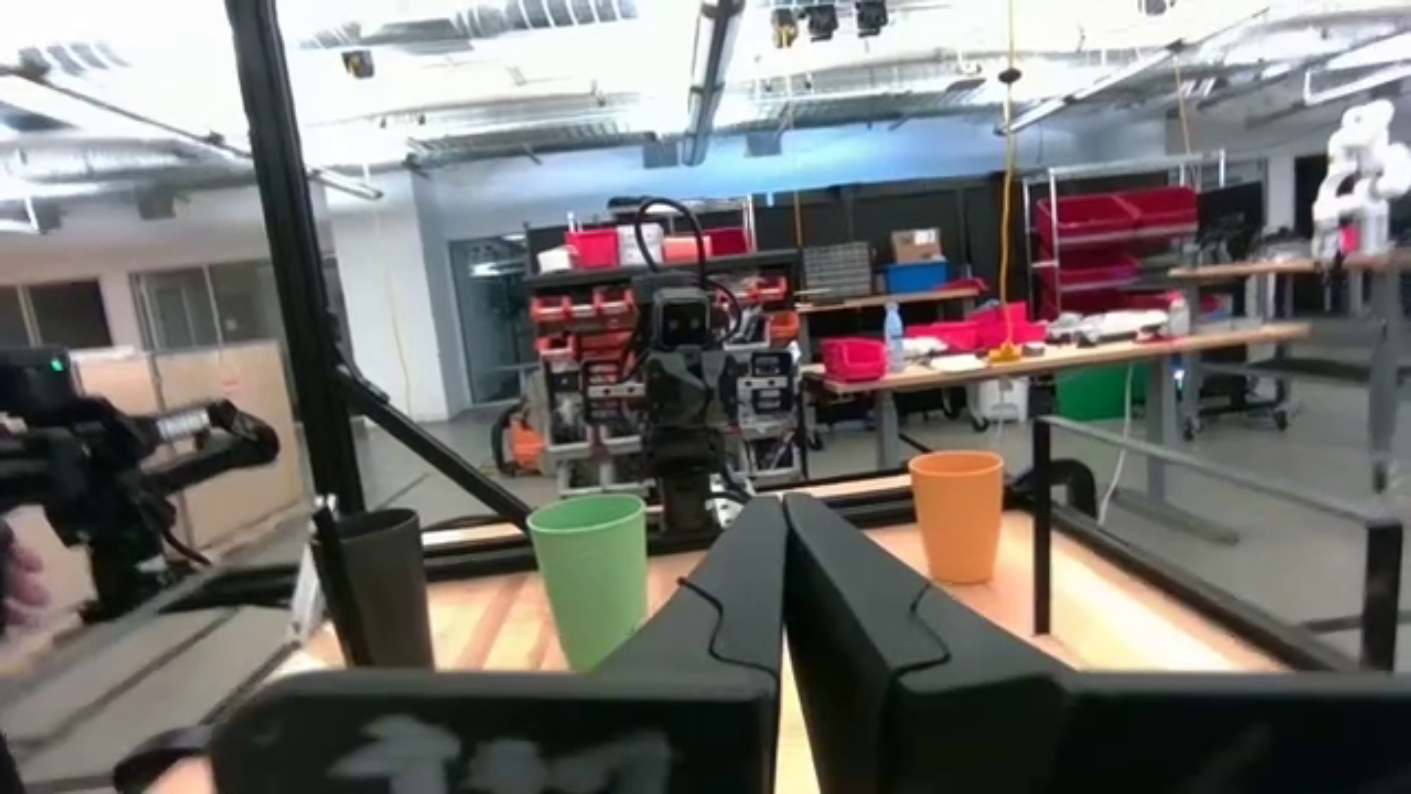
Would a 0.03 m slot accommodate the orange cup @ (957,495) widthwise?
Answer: No.
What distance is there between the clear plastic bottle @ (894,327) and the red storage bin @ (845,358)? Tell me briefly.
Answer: Best guess: 0.29 m.
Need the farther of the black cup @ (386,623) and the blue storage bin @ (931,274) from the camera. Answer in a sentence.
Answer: The blue storage bin, it's more distant.
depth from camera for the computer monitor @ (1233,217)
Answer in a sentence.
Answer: Its depth is about 3.74 m.
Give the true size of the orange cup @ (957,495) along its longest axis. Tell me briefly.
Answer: 0.12 m or so.
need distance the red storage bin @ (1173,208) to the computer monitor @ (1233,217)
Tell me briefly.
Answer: Roughly 0.80 m.
